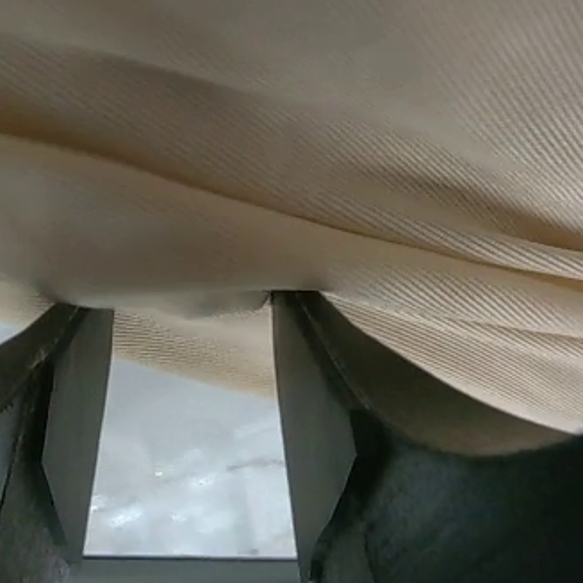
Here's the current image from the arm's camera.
What lateral correction lines the TCP up with the fabric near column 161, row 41? I need it in cm. left: 0.3 centimetres
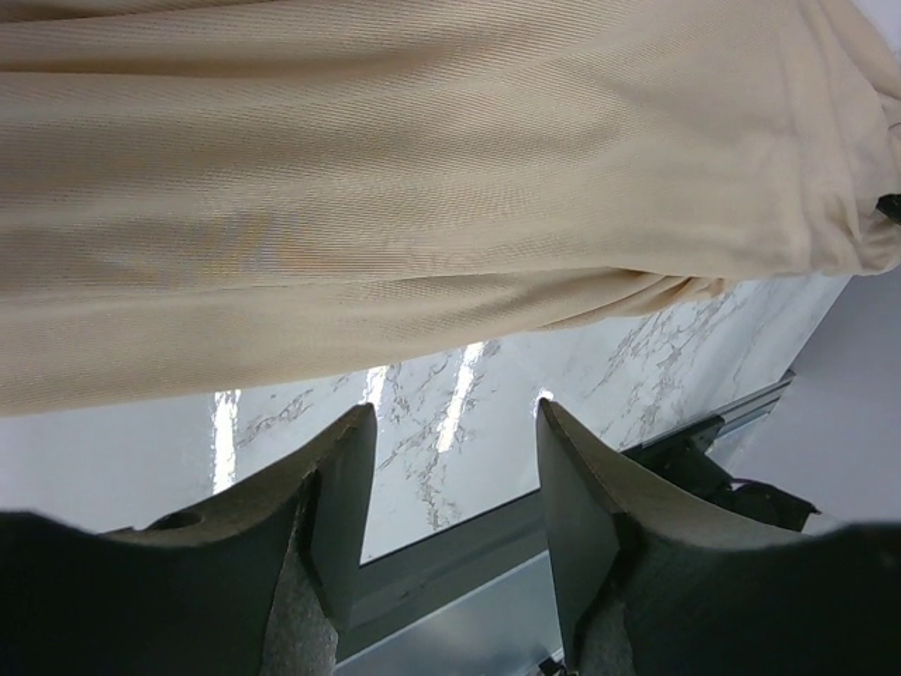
What lateral correction lines the TCP up with the fabric near column 255, row 193? I need it in cm. left: 5.8 centimetres
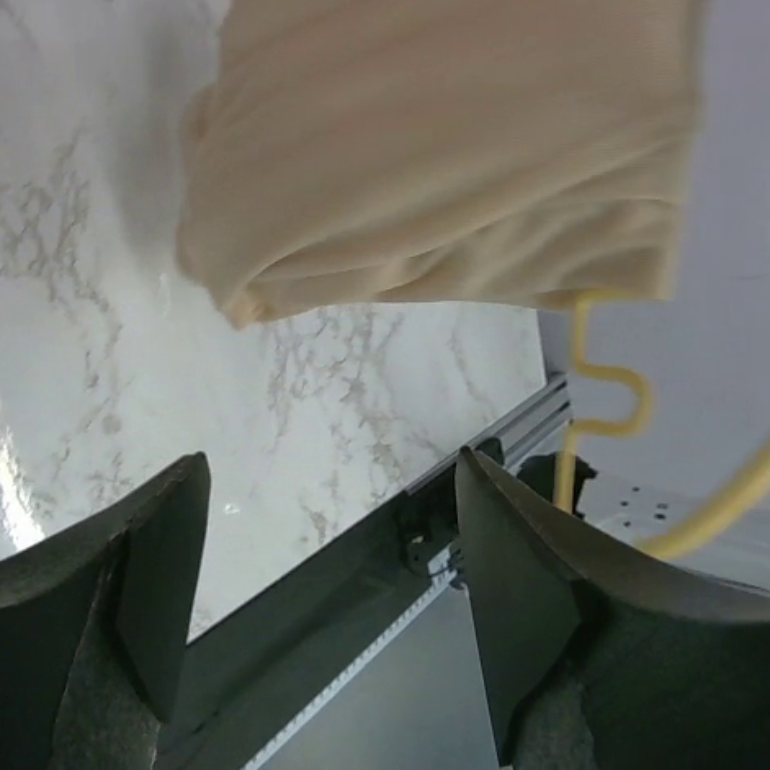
What lateral correction lines the TCP up with the fabric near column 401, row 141? I need it in cm. right: 2.5 centimetres
